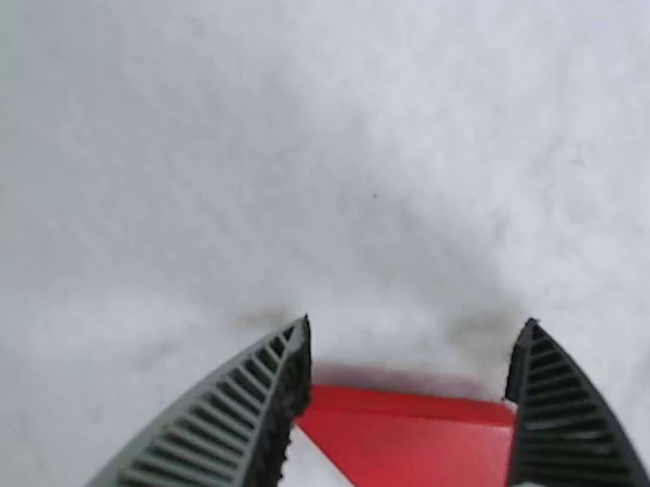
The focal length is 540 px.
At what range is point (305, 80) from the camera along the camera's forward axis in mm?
108

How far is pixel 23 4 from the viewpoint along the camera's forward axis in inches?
4.18

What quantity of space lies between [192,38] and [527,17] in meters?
0.07

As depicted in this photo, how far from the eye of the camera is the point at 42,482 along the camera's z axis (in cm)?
13.6

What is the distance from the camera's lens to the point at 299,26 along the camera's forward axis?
0.347ft

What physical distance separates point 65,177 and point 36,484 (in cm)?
7.8

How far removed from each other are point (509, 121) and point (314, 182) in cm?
4.2

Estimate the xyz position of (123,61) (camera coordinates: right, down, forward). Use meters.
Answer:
(-0.040, -0.036, 0.108)

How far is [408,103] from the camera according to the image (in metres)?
0.11

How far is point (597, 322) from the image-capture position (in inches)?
4.73

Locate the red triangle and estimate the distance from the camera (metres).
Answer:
(418, 462), 0.122 metres

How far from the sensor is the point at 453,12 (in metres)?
0.10

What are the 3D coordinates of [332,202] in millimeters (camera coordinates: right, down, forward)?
(2, -9, 115)

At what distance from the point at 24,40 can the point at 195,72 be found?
0.111 ft

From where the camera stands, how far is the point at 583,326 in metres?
0.12
